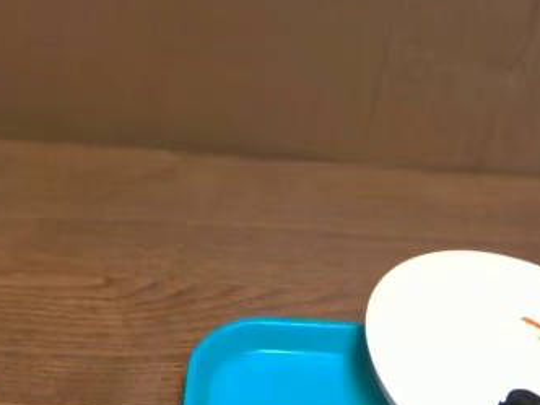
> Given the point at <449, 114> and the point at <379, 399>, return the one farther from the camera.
When the point at <449, 114> and the point at <379, 399> are compared by camera distance, the farther is the point at <449, 114>.
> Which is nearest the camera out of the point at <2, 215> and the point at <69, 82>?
Checking the point at <2, 215> against the point at <69, 82>, the one with less depth is the point at <2, 215>.
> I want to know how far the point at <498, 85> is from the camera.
Relative to the camera, the point at <498, 85> sits at a depth of 590 millimeters.
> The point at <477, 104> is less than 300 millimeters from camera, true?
no
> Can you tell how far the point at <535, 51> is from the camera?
The camera is separated from the point at <535, 51> by 574 millimeters.
